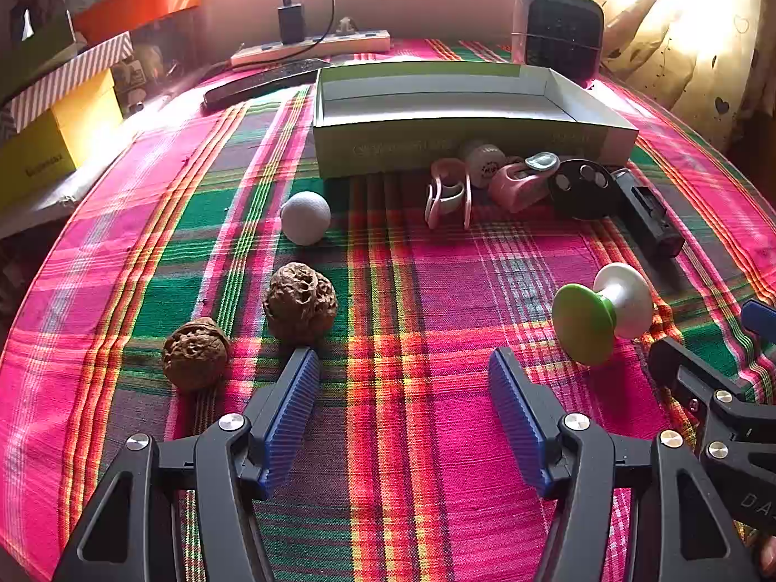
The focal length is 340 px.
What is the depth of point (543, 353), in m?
0.13
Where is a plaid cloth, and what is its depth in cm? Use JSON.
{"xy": [403, 446], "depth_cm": 10.4}
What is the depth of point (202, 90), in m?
0.38
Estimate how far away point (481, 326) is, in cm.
13.6
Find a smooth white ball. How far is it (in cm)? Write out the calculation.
Pixel: (304, 218)
Opposite edges: (305, 191), (305, 246)
Span in the image = 246 - 191 = 55 px
Real span ≈ 2.6 cm
Distance from the camera = focal length * real span / span in the image = 340 * 2.6 / 55 = 16.1 cm
